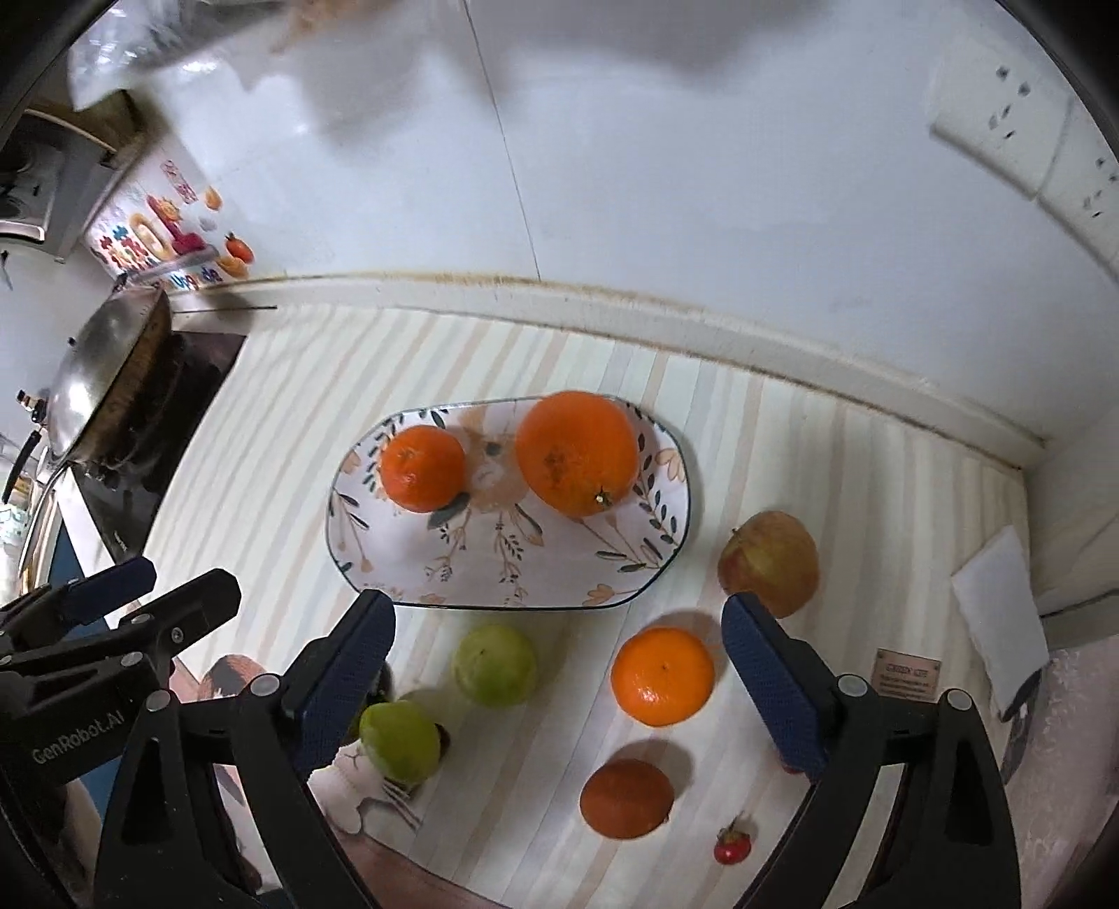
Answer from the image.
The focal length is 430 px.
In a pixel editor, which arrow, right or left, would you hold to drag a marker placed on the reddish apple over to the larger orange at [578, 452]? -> left
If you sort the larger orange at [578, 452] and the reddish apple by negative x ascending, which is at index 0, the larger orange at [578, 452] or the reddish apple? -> the reddish apple
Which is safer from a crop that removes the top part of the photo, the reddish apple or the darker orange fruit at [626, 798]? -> the darker orange fruit
